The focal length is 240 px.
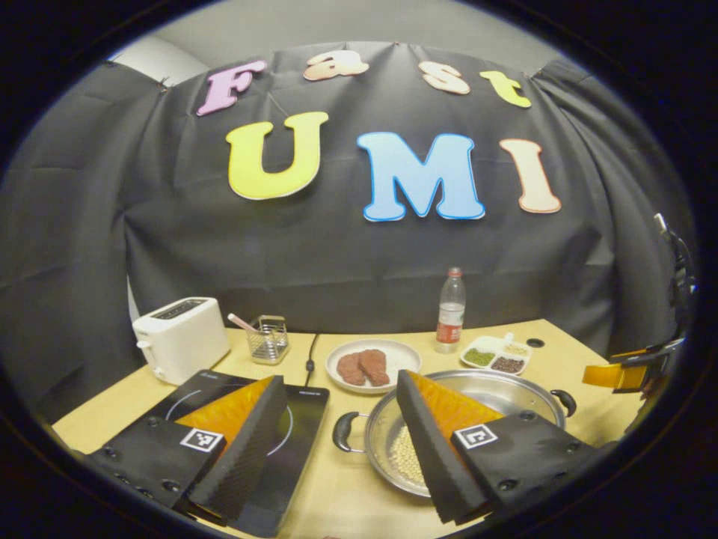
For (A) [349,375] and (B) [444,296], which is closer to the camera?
(A) [349,375]

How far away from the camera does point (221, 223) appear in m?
0.652

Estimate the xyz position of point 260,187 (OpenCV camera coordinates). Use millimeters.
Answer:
(-294, -287, 647)

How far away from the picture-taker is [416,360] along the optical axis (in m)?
0.486

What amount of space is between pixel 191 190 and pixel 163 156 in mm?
293

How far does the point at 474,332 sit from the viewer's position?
63.2 cm

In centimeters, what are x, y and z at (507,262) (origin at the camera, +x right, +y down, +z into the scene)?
(47.2, -2.8, 65.4)

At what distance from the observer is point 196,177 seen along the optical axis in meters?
0.624

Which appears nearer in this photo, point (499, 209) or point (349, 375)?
point (349, 375)

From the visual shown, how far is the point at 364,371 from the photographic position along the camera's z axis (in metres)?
0.464

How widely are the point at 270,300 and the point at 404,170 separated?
0.614 metres

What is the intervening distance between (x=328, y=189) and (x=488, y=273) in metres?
0.559

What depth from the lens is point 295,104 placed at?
61.4cm

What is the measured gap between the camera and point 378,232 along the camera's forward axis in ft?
2.232

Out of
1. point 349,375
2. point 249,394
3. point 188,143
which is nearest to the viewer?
point 249,394

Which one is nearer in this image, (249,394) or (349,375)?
(249,394)

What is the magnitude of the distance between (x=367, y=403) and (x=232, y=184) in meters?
0.769

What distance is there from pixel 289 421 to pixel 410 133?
2.855 feet

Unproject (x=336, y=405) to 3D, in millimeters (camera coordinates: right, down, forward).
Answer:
(-36, 284, 375)

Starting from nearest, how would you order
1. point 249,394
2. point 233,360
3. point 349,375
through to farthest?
point 249,394 < point 349,375 < point 233,360

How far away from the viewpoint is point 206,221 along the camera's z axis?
0.647 m

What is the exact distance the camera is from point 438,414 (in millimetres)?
89

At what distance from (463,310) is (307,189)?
22.14 inches
